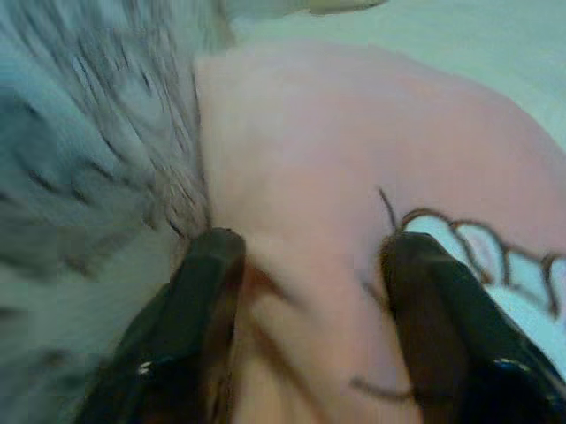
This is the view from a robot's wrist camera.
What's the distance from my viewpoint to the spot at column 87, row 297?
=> 0.081 m
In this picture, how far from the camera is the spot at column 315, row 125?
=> 0.141 m
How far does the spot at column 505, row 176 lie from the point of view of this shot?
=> 0.143 m
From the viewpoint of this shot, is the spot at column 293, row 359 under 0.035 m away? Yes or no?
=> No
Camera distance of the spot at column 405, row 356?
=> 0.082 m
